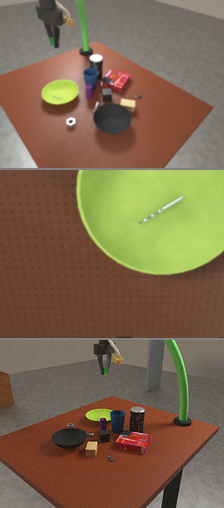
Question: Which of these is closer to the viewer: the point at <83, 269> or the bowl at <157, 174>?
Answer: the bowl at <157, 174>

Question: Which of these is closer to the viewer: the point at <104, 309> or the point at <78, 183>?
Answer: the point at <78, 183>

Question: The point at <166, 275> is less than 90 centimetres from camera, true?
Answer: yes

Question: Depth reading at the point at <107, 328>?
Answer: 40.2 centimetres

Question: From the point at <104, 309>, how far is the point at <93, 284>?
Answer: 3.8 centimetres

Question: If I'm looking through this camera, how far away is the point at <93, 284>?
Answer: 37.3 centimetres

